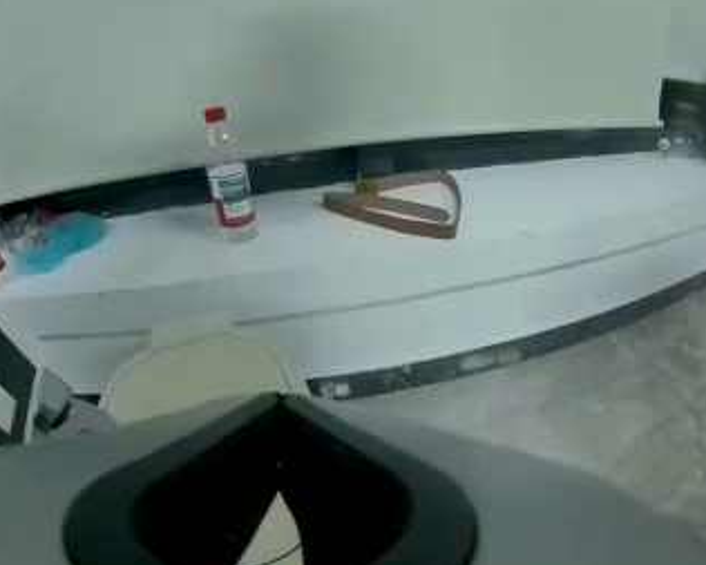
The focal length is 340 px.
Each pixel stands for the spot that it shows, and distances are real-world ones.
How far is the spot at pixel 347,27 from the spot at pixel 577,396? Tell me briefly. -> Roughly 90.8 cm.
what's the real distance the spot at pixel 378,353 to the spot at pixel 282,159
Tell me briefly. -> roughly 45.1 cm
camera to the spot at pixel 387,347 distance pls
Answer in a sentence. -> It's about 65.9 cm away.
